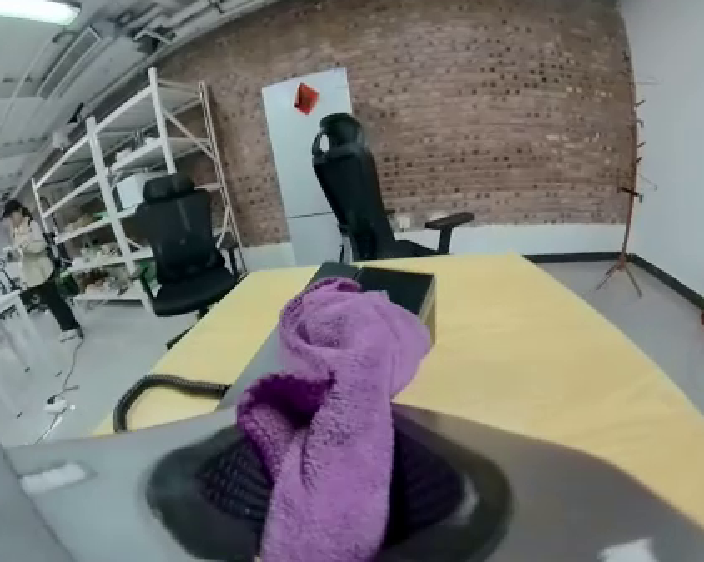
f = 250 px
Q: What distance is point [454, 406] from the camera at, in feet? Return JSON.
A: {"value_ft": 0.6}
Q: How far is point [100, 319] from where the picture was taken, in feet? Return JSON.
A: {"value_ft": 6.7}
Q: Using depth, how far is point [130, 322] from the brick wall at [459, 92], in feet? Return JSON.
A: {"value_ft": 11.5}
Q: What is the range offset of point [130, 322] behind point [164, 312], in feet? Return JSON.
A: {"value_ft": 2.6}
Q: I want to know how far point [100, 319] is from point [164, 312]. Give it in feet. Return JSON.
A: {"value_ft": 6.7}
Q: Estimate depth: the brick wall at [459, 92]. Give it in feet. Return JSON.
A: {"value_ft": 5.2}
